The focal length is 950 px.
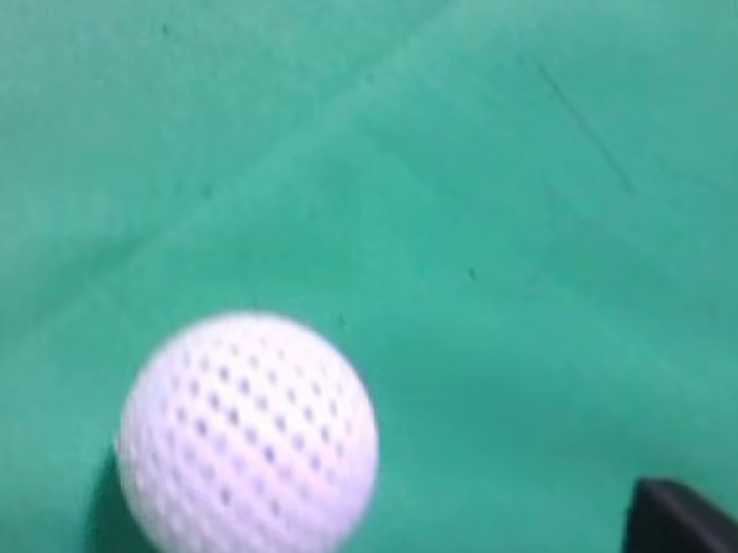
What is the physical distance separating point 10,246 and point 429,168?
7.4 cm

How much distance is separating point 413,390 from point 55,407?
6.3 centimetres

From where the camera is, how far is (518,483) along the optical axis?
0.180 metres

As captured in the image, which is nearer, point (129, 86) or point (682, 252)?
point (129, 86)

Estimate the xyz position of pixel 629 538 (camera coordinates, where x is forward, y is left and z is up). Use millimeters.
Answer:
(117, -31, -31)

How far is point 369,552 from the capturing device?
0.173m

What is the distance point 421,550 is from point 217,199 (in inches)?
2.90

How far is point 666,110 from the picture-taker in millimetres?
185

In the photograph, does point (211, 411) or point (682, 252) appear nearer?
point (211, 411)

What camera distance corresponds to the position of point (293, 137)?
0.168m

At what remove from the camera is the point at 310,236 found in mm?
169

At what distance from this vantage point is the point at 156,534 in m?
0.131

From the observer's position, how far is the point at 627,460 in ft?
0.607

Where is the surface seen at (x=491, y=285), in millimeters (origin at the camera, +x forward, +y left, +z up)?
(178, -22, -2)

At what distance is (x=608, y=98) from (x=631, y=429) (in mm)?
62

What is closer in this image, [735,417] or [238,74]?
[238,74]

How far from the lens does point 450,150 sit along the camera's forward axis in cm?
17.5

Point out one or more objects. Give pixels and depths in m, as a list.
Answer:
- ball (248,448): 0.128 m
